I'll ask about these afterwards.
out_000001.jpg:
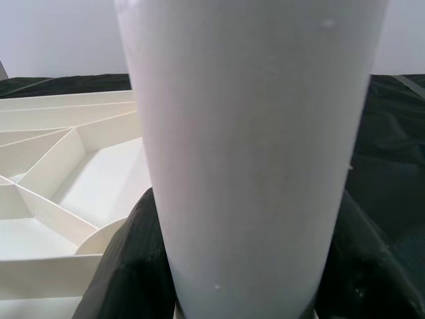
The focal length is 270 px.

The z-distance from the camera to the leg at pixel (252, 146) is 2 inches.
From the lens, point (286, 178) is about 2 inches away.
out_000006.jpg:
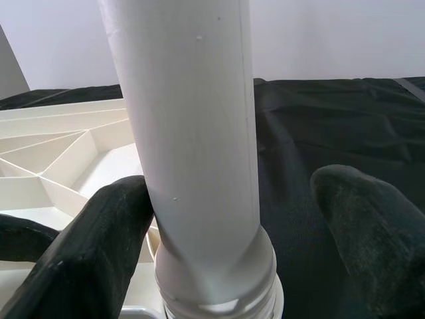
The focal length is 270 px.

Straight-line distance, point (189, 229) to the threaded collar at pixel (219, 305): 1 inch.
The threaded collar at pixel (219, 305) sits 3 inches from the camera.
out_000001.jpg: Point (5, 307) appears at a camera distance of 5 inches.
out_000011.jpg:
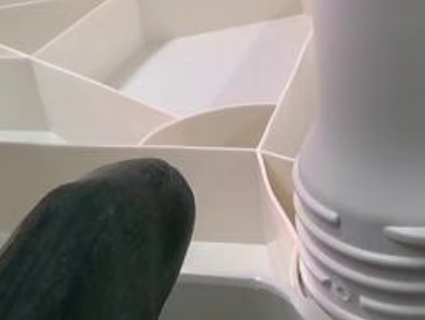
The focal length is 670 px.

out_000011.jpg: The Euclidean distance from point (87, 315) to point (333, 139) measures 2 inches.
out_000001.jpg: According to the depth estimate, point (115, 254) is 2 inches from the camera.
